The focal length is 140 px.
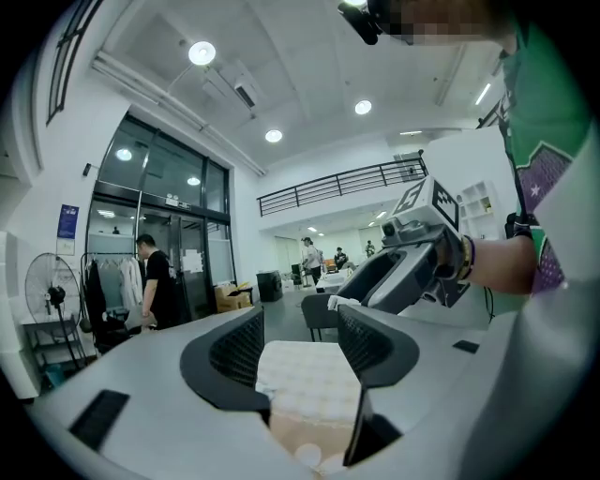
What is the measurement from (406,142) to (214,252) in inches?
344.75

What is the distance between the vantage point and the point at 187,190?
300.6 centimetres

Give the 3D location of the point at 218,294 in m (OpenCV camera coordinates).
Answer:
(-1.956, 1.353, 3.035)

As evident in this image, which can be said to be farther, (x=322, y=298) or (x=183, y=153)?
(x=183, y=153)

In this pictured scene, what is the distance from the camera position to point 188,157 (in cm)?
301.3

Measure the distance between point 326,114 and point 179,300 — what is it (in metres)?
6.822

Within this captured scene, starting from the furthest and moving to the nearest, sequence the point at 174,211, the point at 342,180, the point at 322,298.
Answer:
the point at 342,180, the point at 174,211, the point at 322,298

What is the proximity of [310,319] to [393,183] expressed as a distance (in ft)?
16.284

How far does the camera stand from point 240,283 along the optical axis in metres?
3.996

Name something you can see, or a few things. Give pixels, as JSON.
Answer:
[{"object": "white tape measure", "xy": [342, 301]}, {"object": "wristbanded forearm", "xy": [501, 263]}]

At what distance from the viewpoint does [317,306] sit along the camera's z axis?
129.4cm

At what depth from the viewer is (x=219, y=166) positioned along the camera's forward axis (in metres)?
4.131

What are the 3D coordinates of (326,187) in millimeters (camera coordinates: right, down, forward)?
(939, -1832, 4797)

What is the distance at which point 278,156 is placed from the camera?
5.525 meters

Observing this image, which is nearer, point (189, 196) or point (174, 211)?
point (174, 211)

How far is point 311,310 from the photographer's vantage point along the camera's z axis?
1328 mm

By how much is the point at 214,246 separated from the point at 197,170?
226.2 centimetres

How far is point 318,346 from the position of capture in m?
0.596
